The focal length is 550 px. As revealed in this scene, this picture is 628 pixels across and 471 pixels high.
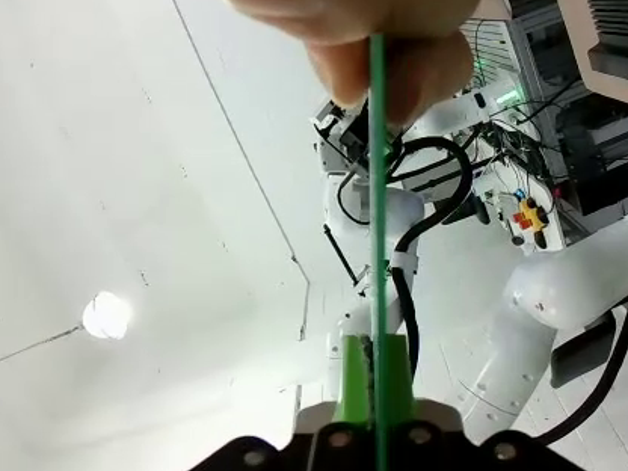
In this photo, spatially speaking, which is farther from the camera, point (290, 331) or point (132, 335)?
point (132, 335)

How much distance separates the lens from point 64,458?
439.1cm

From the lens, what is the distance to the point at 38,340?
5.32 meters

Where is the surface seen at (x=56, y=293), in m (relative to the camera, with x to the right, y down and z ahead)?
(-2.769, 0.635, 5.385)

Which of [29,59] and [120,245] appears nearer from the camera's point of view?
[29,59]

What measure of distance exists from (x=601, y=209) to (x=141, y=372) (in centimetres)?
462.9

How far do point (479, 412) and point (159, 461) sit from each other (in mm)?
3866

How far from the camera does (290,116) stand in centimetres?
489.9

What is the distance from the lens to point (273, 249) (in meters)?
5.42

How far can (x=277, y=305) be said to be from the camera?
550.9 centimetres

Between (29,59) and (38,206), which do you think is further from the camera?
(38,206)

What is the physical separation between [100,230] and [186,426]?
215.4cm

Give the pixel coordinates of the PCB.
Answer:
[375, 206]

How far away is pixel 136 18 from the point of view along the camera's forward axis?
4.44 m

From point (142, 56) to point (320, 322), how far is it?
292.6cm

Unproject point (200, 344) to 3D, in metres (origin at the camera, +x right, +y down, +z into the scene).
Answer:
(-1.162, 1.108, 5.365)

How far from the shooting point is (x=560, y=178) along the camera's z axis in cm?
177.7

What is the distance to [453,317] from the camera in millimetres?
4092
